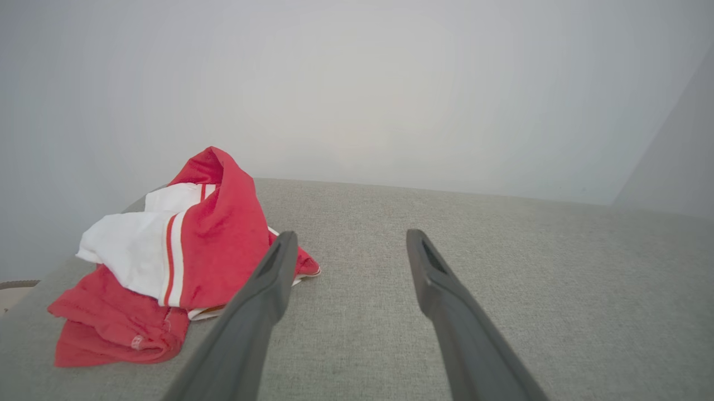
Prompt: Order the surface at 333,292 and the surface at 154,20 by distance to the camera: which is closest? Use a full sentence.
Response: Comparing how far the surface at 333,292 and the surface at 154,20 are from the camera, the nearer is the surface at 333,292.

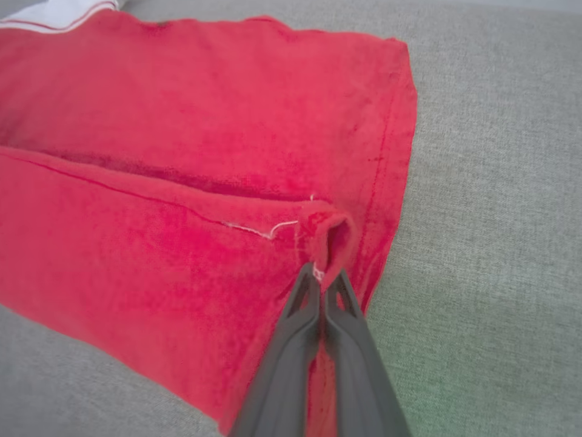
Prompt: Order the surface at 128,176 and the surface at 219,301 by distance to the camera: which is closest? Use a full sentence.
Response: Comparing how far the surface at 128,176 and the surface at 219,301 are from the camera, the nearer is the surface at 219,301.

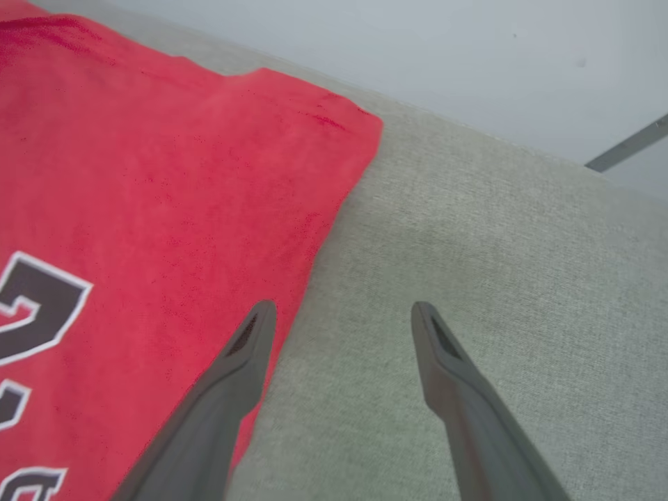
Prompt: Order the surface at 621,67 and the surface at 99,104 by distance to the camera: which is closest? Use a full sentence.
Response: Comparing how far the surface at 621,67 and the surface at 99,104 are from the camera, the nearer is the surface at 99,104.

